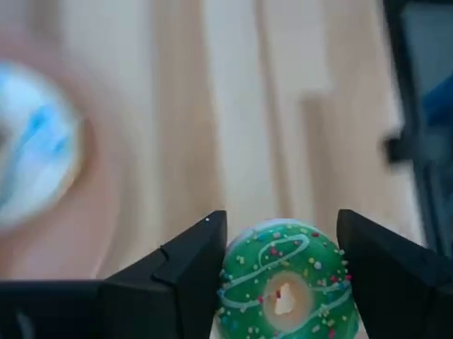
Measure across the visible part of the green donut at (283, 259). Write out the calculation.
Physical size ≈ 3.8 cm
Edges: (221, 279), (350, 279)
Size in pixels = 350 - 221 = 129 px
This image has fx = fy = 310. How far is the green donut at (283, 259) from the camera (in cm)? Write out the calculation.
Depth = focal length * physical size / size in pixels = 310 * 3.8 / 129 = 9.1 cm
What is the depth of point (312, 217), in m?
0.202
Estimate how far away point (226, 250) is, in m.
0.101
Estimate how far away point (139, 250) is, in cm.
17.6
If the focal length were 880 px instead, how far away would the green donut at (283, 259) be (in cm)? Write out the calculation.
Depth = focal length * physical size / size in pixels = 880 * 3.8 / 129 = 25.9 cm
